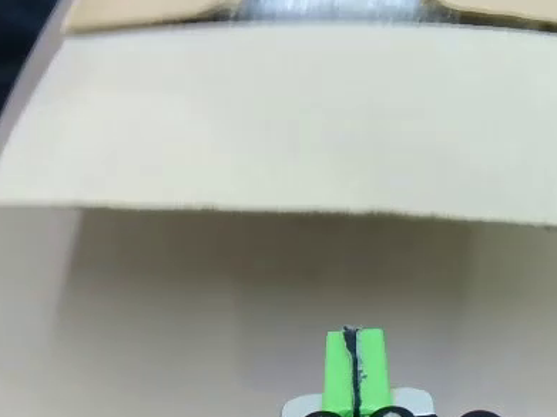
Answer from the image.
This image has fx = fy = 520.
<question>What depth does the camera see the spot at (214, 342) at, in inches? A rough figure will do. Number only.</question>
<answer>12</answer>
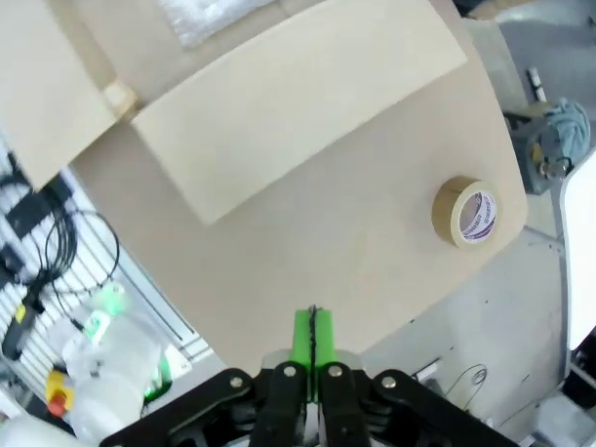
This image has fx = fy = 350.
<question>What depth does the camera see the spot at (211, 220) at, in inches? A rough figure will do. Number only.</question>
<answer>13</answer>
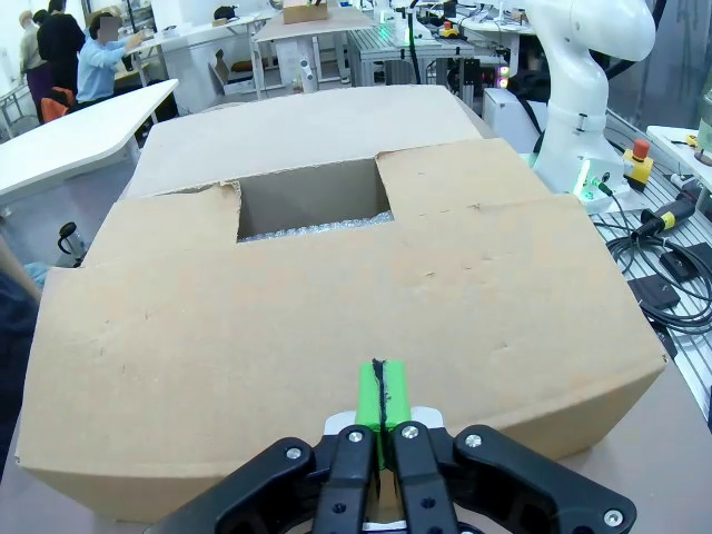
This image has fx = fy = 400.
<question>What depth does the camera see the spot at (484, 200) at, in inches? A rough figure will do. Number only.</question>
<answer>11</answer>
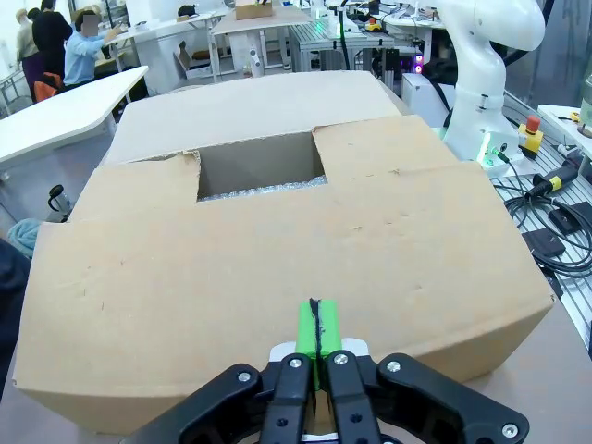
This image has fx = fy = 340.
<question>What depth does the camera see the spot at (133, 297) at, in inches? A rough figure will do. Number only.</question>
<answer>7</answer>
